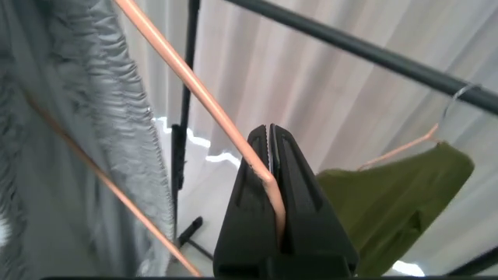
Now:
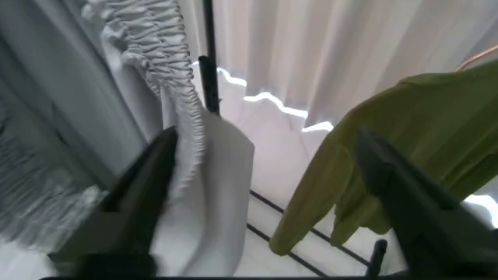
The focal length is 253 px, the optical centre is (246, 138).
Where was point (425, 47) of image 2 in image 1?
[358, 134]
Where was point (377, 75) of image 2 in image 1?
[323, 151]
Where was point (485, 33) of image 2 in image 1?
[398, 130]
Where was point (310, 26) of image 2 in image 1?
[270, 104]
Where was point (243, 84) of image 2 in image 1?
[207, 145]
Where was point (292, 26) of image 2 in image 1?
[254, 102]
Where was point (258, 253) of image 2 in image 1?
out of view
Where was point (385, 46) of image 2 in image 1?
[328, 129]
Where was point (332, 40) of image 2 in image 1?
[287, 118]
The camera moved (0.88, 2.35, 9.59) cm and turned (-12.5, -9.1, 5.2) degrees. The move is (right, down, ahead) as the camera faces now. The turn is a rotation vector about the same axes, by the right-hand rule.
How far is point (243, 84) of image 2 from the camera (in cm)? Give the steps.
Match in image 1: (207, 145)
Lens distortion: small
With the camera's turn undone = (207, 145) rotated by (12.5, 9.1, -5.2) degrees = (246, 91)
Shift in y = 91 − 84 = 7 px, too small to triangulate
Estimated depth ≈ 155.9 cm
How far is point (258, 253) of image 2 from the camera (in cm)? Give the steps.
Match in image 1: out of view, so can't triangulate
Estimated depth ≈ 106.0 cm
